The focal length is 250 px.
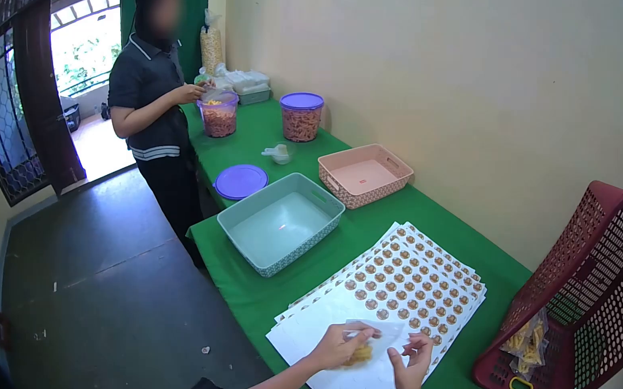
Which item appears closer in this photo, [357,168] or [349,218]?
[349,218]

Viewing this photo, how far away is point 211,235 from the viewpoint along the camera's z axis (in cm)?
68.4

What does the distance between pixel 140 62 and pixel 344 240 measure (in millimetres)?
953

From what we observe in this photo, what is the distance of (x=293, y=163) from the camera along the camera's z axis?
1.001 metres

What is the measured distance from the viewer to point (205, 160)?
0.985 metres

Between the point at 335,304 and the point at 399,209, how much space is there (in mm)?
419

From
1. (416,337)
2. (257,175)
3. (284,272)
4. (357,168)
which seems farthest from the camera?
(357,168)

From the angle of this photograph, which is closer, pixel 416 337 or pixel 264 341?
pixel 416 337

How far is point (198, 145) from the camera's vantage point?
1081mm

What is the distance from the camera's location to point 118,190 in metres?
1.691

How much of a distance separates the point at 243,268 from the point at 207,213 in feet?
2.554

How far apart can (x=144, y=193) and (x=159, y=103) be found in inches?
56.48

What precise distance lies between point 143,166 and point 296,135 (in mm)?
721

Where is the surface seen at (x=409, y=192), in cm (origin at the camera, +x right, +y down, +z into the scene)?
(36.8, -0.3, 87.9)

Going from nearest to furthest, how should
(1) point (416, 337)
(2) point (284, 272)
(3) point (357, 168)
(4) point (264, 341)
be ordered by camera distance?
(1) point (416, 337) < (4) point (264, 341) < (2) point (284, 272) < (3) point (357, 168)

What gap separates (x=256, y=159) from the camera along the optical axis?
1.015m

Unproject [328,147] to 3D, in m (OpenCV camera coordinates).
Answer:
(0.079, -0.225, 1.156)

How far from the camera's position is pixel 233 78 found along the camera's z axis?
141.9cm

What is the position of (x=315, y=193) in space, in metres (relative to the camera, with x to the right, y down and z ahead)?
(0.013, -0.003, 0.778)

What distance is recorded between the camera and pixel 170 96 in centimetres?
74.0

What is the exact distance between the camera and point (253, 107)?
4.764ft

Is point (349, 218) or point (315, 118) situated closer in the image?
point (349, 218)

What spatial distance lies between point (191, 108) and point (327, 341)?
4.741ft
